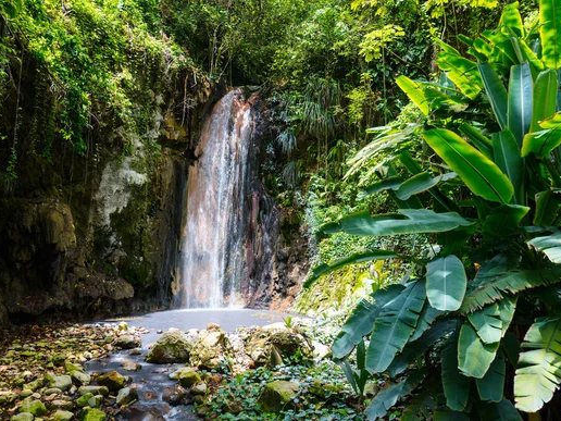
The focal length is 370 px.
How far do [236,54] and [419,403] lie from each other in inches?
510

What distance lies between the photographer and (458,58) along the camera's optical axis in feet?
9.16

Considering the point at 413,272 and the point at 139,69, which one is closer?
the point at 413,272

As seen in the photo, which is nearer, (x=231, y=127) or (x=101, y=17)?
(x=101, y=17)

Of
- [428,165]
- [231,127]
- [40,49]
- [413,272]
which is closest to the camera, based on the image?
[413,272]

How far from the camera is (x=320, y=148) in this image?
10.5m

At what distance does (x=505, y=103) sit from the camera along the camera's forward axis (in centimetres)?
241

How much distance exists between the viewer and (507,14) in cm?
290

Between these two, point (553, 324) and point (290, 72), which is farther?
point (290, 72)

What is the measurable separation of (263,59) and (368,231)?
491 inches

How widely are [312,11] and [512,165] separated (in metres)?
11.6

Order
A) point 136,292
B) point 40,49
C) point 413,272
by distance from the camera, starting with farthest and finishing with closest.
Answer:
point 136,292
point 40,49
point 413,272

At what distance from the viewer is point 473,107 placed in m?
2.82

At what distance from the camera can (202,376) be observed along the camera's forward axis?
150 inches

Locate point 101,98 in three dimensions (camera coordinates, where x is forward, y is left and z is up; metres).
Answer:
(6.91, 3.39, 2.12)

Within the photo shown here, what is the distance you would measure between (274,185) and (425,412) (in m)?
9.35

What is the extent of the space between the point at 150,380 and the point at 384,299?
2923 millimetres

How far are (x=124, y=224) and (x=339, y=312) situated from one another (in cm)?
513

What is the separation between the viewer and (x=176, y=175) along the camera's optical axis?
10.2 metres

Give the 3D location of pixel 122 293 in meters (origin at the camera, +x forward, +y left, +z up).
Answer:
(7.59, 3.29, -1.71)

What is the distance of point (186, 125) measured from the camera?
1039 centimetres

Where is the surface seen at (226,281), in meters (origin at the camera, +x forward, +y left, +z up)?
(10.42, 1.53, -1.99)

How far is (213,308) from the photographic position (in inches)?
383
